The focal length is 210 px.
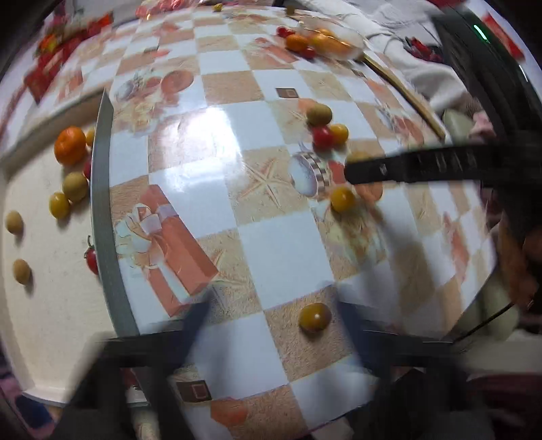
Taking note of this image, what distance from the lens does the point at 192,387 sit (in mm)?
120

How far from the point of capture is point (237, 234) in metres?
0.158

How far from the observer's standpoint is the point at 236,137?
0.178m

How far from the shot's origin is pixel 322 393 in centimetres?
13.8

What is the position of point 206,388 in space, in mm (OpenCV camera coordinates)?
(-52, 123, 123)

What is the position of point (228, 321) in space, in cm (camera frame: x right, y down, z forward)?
(-3.3, 6.7, 14.1)

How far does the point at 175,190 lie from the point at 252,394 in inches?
6.97

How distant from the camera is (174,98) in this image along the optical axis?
0.579 ft

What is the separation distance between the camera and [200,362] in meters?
0.128

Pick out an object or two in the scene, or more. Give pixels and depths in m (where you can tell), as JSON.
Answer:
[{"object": "white tray", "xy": [51, 305]}, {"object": "tangerine", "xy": [70, 146]}, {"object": "yellow tomato", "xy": [315, 316], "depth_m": 0.139}]

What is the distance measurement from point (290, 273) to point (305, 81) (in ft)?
0.787

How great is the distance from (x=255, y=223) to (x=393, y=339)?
0.126 meters

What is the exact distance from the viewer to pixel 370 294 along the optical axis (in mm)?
169

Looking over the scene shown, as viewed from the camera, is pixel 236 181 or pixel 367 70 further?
pixel 367 70

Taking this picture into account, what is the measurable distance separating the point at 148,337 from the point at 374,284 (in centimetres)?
17.9

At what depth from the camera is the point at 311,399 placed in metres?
0.135

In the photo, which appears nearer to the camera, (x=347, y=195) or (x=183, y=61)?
(x=347, y=195)

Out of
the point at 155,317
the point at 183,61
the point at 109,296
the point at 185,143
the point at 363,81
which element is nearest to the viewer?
the point at 109,296
